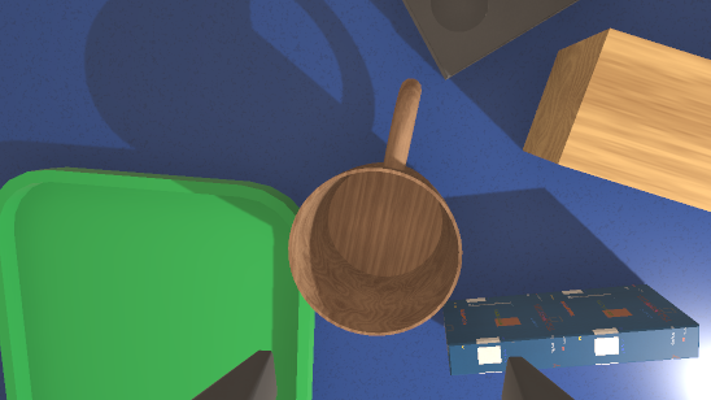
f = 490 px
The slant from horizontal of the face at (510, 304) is 90 deg.
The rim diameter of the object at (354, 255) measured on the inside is 7.5 cm.
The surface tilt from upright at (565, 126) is 0 deg.
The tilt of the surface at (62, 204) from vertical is 90 deg.
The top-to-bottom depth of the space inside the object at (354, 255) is 6.6 cm.
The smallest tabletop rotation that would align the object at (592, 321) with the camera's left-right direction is 7 deg.
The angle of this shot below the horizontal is 77 deg.
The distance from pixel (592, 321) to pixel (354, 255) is 13.3 cm.
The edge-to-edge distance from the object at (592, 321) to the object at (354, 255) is 2.2 cm.
